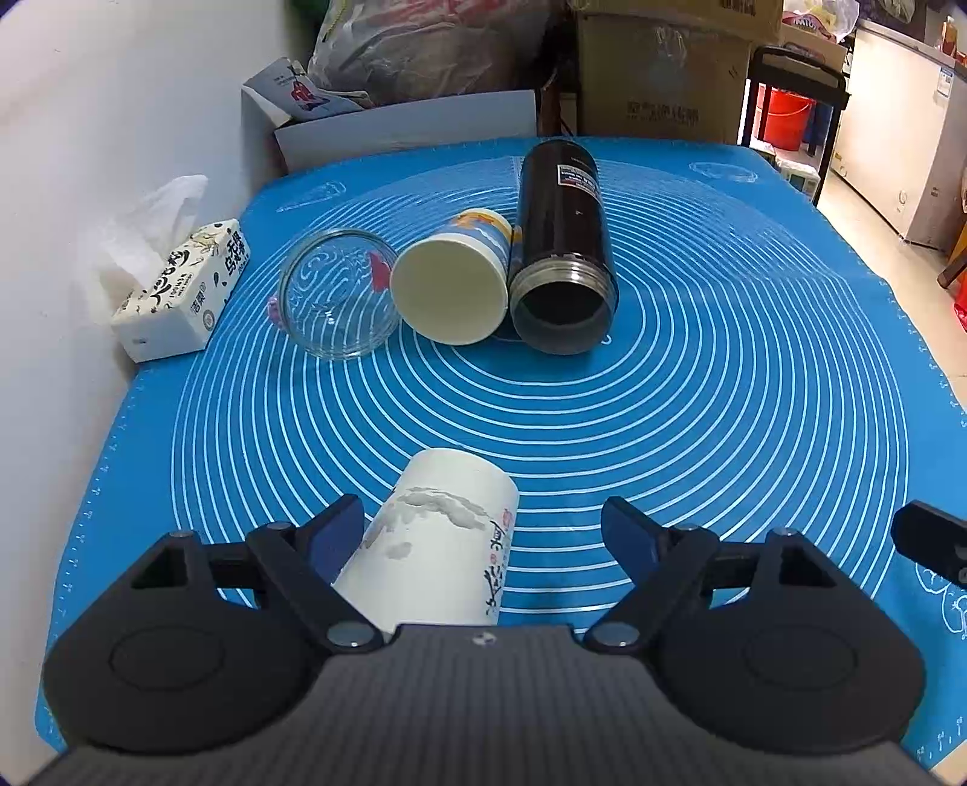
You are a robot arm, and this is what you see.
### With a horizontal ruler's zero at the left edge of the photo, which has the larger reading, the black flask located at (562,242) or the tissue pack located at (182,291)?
The black flask.

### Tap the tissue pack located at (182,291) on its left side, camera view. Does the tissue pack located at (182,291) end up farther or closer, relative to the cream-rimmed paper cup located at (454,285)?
Closer.

